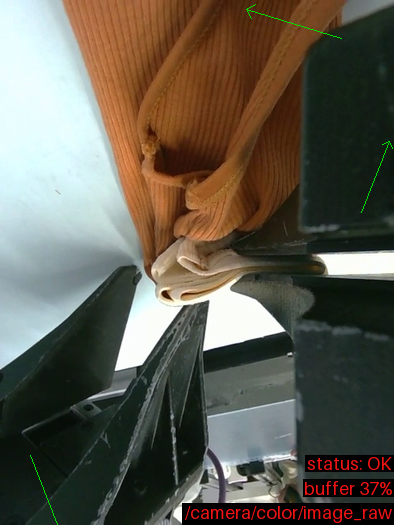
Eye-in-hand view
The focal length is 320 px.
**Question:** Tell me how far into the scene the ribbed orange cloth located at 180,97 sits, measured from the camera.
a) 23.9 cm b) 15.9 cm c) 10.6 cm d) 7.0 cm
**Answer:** c)

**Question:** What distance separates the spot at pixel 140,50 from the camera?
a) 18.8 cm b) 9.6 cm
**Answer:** b)

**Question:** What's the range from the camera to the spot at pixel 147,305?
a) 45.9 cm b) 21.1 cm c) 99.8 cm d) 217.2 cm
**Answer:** b)

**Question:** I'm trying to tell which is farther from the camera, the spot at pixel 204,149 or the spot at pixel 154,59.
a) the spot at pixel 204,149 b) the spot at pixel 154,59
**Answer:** a)

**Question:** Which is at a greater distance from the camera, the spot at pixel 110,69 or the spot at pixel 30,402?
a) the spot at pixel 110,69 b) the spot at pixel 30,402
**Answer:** b)

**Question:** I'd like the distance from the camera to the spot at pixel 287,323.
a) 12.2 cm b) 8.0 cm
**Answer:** b)

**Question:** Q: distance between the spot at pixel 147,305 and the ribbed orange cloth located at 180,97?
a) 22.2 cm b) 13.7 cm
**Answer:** b)

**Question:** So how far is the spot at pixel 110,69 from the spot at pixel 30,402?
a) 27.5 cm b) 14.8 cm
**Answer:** b)

